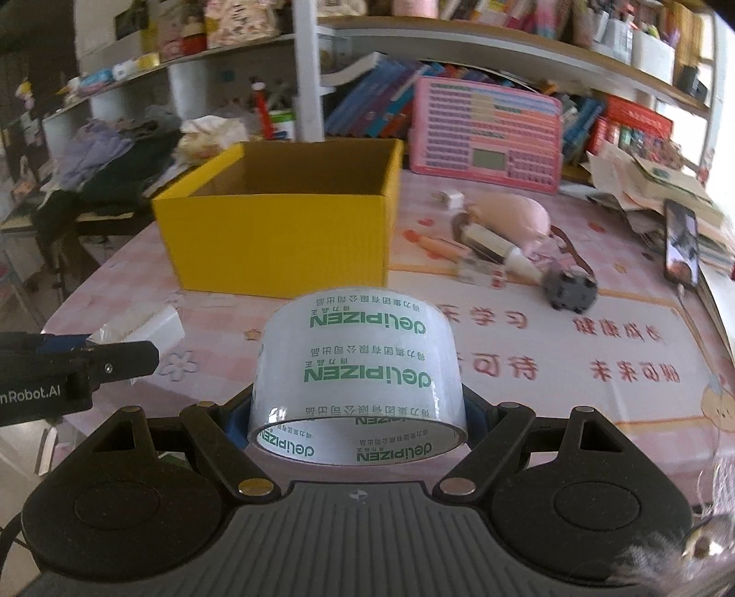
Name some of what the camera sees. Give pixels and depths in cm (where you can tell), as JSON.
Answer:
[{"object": "tape roll", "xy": [359, 368], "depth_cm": 9.0}, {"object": "shelves", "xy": [505, 50]}]

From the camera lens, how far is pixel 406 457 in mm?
127

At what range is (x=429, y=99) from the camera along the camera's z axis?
1.951 feet

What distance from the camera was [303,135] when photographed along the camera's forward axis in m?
0.68

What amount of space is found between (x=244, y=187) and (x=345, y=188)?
6.06 inches

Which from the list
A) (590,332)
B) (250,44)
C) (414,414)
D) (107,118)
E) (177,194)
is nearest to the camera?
(414,414)

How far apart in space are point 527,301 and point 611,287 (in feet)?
0.51

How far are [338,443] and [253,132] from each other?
2.490 ft

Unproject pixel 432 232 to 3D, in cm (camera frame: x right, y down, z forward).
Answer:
(10.5, -10.3, 46.2)

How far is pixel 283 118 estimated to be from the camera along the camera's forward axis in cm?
72.0

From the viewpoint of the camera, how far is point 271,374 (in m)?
0.10

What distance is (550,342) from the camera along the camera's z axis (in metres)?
0.30

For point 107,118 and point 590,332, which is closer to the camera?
point 590,332

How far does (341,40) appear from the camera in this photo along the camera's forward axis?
28.60 inches

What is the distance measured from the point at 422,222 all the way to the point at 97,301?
473 millimetres

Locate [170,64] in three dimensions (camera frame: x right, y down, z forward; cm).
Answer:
(-49.4, -64.4, 64.1)

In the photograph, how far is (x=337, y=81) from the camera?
2.023 feet

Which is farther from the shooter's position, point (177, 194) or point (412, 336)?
point (177, 194)
